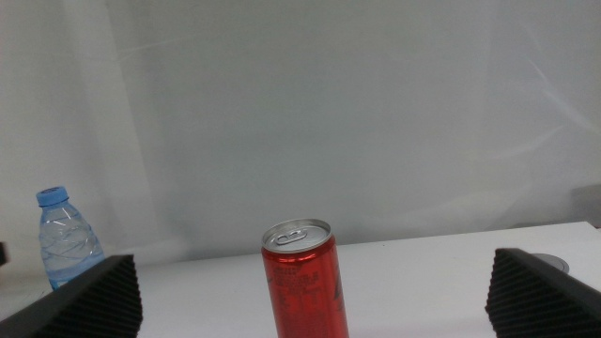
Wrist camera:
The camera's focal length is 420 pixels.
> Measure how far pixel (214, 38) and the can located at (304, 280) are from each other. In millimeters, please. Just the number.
368
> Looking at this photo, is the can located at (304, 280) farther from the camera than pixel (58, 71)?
no
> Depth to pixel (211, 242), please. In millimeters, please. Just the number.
640
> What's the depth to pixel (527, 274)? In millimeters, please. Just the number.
100
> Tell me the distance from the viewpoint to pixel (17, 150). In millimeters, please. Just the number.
599
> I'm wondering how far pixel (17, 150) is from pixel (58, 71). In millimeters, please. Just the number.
135
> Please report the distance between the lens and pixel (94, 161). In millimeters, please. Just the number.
599
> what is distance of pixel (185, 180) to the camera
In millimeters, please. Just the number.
606
